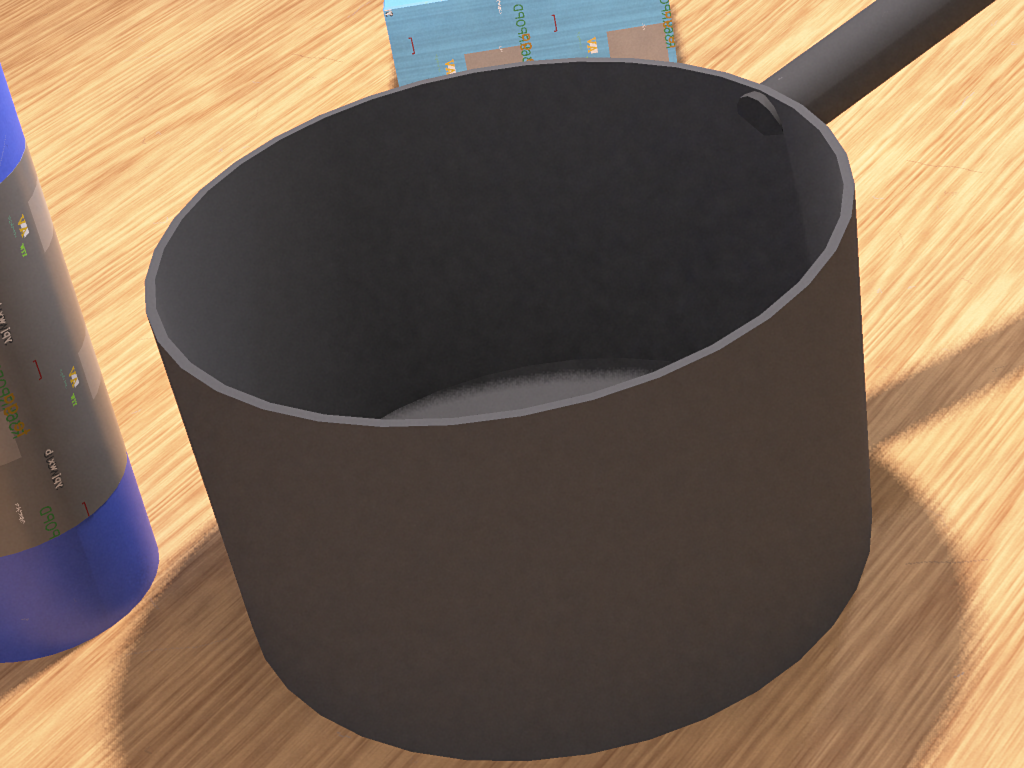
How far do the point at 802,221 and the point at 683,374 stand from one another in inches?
5.42

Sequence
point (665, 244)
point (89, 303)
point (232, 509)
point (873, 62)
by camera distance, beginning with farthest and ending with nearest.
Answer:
1. point (89, 303)
2. point (665, 244)
3. point (873, 62)
4. point (232, 509)

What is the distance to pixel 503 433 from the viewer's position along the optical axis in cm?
50.8

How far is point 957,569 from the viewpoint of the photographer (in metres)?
0.609

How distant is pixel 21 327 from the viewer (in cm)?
59.4

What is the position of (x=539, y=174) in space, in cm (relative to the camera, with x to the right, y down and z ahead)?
(0.9, -6.9, 68.9)

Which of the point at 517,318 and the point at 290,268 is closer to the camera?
the point at 290,268

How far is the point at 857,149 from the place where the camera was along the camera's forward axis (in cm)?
82.6

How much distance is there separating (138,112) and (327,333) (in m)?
0.317

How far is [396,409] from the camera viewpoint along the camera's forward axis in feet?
2.357

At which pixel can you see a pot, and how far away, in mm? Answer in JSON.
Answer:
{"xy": [522, 298], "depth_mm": 714}

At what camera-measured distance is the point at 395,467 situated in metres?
0.518

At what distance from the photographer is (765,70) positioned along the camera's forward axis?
89.6 centimetres

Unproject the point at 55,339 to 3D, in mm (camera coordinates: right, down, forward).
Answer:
(-132, -13, 607)

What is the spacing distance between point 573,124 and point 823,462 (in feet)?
0.542

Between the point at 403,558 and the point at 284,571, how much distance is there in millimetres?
46

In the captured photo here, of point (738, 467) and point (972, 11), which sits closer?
point (738, 467)

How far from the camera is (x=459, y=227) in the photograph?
2.286 ft
